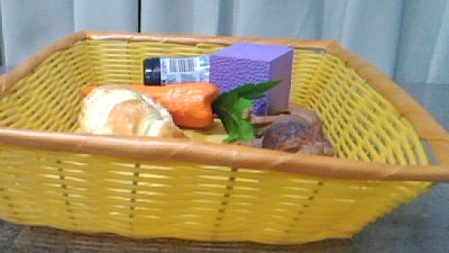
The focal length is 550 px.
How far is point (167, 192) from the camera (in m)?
0.268
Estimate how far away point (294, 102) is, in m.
0.572
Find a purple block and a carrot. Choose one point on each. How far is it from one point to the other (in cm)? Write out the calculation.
Purple block: pixel (237, 64), depth ≈ 50.2 cm
Carrot: pixel (188, 100), depth ≈ 48.8 cm
Gap across the image ≈ 5.7 cm
Depth gap = 50.2 − 48.8 = 1.4 cm
Distance = √(gap across the image² + depth gap²) = √(5.7² + 1.4²) = 5.9 cm
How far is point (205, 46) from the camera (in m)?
0.592
